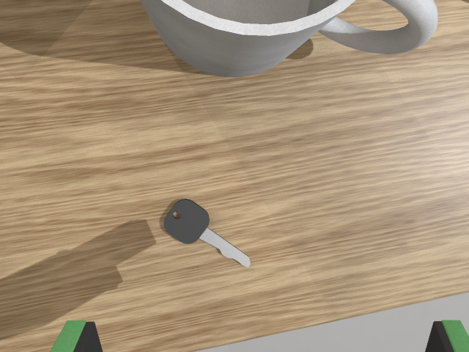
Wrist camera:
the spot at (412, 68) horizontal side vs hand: right
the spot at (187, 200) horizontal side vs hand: left
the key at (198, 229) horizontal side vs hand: left
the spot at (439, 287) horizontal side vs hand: right
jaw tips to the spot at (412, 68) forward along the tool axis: 15 centimetres
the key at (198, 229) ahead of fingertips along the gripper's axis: 10 centimetres
